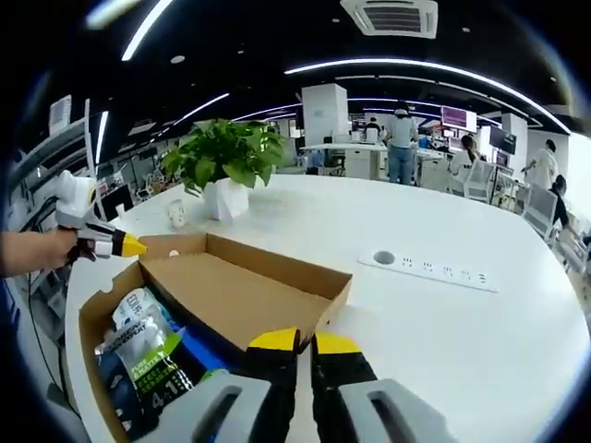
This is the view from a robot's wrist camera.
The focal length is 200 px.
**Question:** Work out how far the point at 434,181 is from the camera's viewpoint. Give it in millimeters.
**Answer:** 2284 mm

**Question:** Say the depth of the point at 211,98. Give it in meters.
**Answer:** 3.791 m

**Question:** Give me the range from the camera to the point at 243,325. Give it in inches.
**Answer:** 6.9 in

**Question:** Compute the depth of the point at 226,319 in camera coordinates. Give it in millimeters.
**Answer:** 178 mm

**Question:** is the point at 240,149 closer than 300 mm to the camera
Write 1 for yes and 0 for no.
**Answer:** 0

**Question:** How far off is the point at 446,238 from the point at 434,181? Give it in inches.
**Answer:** 102.5 in

